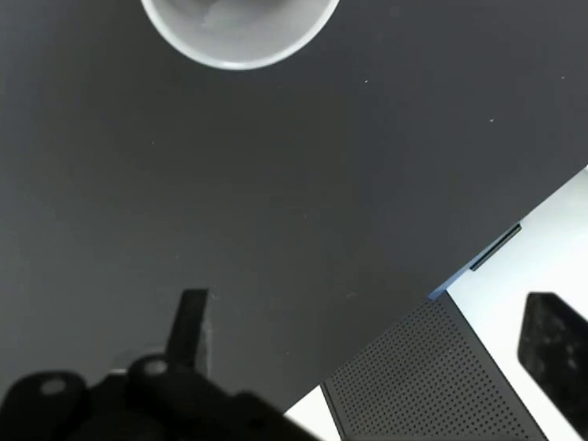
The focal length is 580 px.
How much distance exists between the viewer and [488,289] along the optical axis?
1.03 meters

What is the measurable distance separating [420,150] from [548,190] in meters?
0.16

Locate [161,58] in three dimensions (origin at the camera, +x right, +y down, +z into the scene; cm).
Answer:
(-8.5, -10.4, 37.1)

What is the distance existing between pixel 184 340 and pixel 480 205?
0.46 meters

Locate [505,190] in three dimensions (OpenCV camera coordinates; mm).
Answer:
(191, -27, 539)

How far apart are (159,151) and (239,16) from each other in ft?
0.49

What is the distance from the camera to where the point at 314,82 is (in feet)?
1.36

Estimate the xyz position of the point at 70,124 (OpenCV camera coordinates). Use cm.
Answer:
(-14.9, -6.4, 38.1)

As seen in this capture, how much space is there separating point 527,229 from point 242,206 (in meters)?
0.71

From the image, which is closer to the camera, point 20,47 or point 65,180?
point 20,47

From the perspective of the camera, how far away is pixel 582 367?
0.13m

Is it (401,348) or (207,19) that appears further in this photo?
(401,348)

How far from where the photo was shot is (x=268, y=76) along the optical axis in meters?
0.40

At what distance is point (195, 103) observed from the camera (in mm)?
397

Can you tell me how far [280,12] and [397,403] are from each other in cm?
87.5

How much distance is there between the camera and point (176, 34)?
235mm

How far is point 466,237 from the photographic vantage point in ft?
1.86

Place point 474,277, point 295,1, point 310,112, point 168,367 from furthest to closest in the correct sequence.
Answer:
point 474,277
point 310,112
point 295,1
point 168,367

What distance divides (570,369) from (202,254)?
1.233 feet

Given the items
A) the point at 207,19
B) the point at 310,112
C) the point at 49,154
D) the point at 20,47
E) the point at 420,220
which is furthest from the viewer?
the point at 420,220

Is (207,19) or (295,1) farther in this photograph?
(207,19)

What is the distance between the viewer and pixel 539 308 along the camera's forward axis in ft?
0.50

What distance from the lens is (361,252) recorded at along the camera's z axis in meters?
0.54
